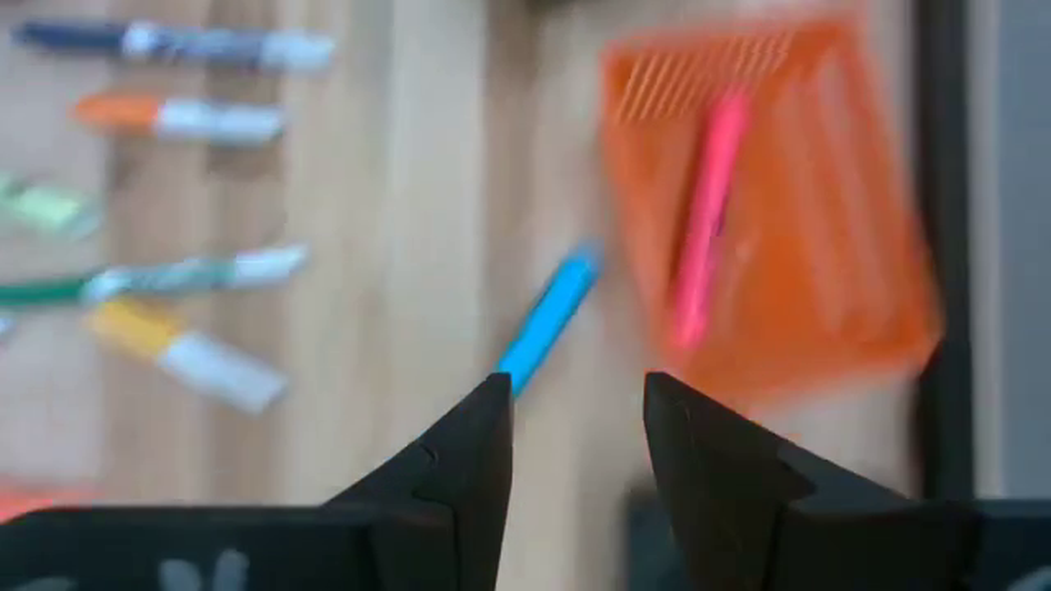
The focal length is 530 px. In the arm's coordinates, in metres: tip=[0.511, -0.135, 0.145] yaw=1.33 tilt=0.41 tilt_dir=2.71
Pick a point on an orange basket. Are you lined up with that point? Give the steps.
Orange basket: pixel (772, 214)
Where the gripper would land: (527, 350)
Offset right in the picture ~ 0.124 m
Offset up in the picture ~ 0.068 m
Picture right, in the arm's axes = (cos(yaw), sin(yaw)) = (cos(1.33), sin(1.33)) = (0.238, 0.971)
Picture up, in the arm's axes = (-sin(yaw), cos(yaw)) = (-0.971, 0.238)
Move = offset right * picture right + offset up * picture up = 0.124 * (0.238, 0.971) + 0.068 * (-0.971, 0.238) = (-0.037, 0.137) m
Target = tip + move = (0.511, -0.135) + (-0.037, 0.137) = (0.474, 0.002) m
Length of the move = sqrt((-0.037)**2 + 0.137**2) = 0.142 m
Lined up (within 0.02 m)? 0.142 >= 0.02, so no
